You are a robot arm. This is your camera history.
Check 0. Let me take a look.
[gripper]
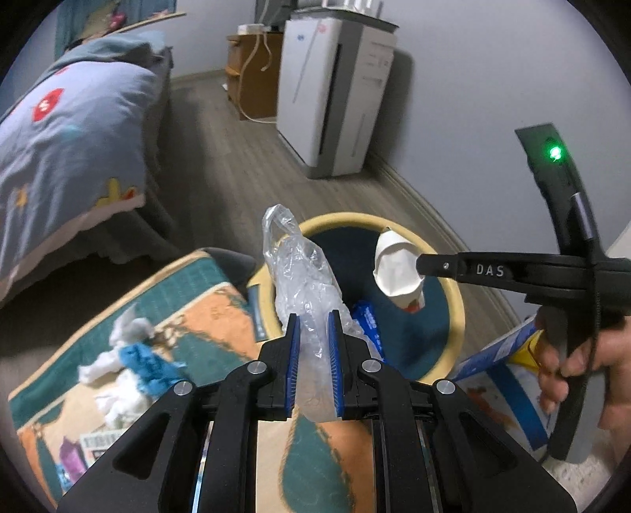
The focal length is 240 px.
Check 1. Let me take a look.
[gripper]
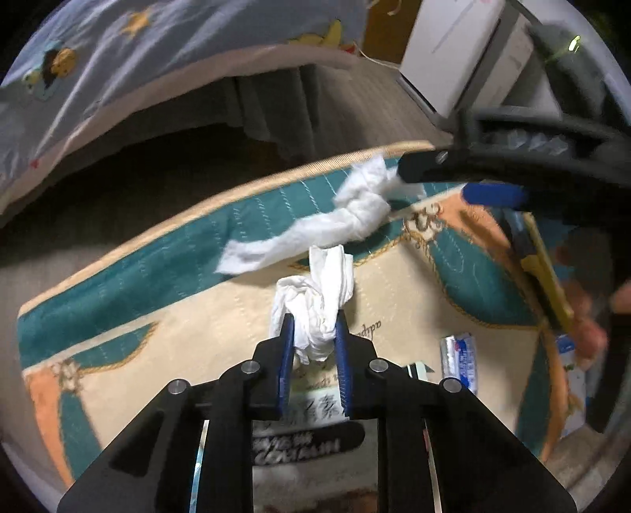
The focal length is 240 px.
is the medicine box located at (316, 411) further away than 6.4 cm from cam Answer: Yes
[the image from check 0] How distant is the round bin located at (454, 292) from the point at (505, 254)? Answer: 22.0 cm
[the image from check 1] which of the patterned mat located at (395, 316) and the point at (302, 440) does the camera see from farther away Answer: The patterned mat located at (395, 316)
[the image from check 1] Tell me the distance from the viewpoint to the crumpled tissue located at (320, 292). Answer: 13.4 cm
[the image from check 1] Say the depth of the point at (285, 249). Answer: 14.3 cm
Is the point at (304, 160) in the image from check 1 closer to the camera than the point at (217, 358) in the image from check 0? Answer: No
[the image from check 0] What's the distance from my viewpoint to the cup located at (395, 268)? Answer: 20.1 cm
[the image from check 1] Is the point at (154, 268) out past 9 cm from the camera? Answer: Yes
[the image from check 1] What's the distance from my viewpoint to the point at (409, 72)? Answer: 69.4 cm
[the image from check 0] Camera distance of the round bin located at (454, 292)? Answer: 28.6 cm
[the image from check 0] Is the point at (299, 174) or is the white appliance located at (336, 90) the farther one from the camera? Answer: The point at (299, 174)
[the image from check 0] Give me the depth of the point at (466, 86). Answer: 42.5 cm
